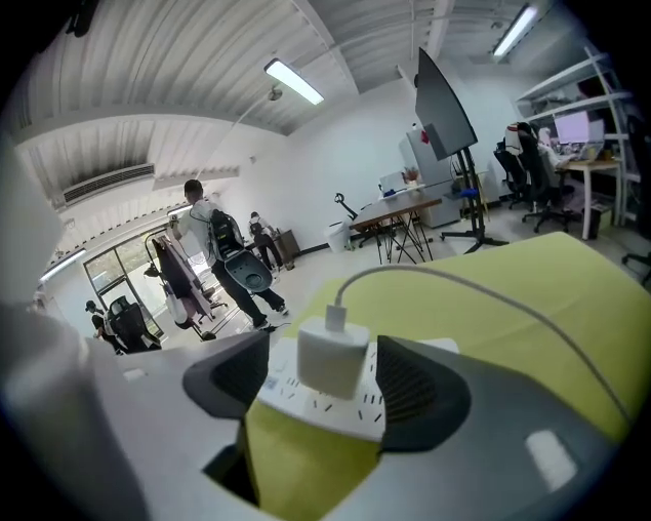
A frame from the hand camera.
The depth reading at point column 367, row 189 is 2.78 metres.
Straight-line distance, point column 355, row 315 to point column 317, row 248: 3.55 metres.
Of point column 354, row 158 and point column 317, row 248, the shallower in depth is point column 354, row 158.
